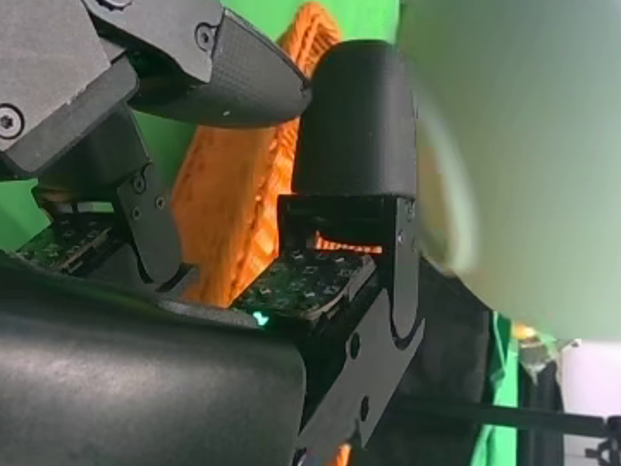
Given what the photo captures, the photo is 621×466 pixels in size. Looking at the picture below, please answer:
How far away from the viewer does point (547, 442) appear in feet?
4.082

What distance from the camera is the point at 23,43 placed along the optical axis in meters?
0.094

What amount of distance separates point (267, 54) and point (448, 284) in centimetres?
84.8

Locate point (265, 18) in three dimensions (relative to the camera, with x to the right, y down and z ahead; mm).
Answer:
(-37, -177, 542)

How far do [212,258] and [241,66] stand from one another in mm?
226

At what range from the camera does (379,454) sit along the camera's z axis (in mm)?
868

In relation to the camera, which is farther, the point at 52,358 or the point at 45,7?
the point at 45,7

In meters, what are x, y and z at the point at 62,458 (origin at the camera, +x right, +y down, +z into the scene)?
(-0.027, 0.025, 0.075)

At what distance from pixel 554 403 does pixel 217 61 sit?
49.32 inches

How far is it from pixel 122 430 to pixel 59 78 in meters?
0.053

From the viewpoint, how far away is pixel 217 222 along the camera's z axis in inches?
14.45

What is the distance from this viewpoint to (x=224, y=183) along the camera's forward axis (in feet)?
1.242

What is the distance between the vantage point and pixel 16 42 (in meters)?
0.094

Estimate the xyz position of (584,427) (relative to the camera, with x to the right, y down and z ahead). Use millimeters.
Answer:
(330, 234, 813)

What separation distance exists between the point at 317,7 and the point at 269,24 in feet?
0.405

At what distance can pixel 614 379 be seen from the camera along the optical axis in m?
1.897

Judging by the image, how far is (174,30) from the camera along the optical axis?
117 mm

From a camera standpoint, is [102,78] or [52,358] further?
[102,78]

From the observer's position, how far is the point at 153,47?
0.114m

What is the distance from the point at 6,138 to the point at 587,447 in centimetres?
155.6
